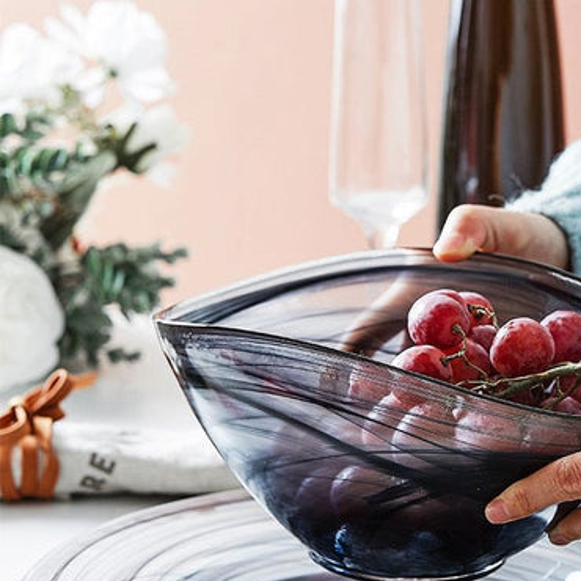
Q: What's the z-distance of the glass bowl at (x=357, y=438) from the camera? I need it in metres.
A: around 0.838 metres
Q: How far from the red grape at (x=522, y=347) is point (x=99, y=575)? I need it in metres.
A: around 0.213 metres
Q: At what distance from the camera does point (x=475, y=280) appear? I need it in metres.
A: around 1.013 metres
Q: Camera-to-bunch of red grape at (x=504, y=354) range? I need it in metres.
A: around 0.884 metres
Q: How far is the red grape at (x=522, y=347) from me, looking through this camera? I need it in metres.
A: around 0.884 metres
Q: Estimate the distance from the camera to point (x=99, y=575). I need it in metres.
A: around 0.922 metres
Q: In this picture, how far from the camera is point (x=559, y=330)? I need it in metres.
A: around 0.924 metres
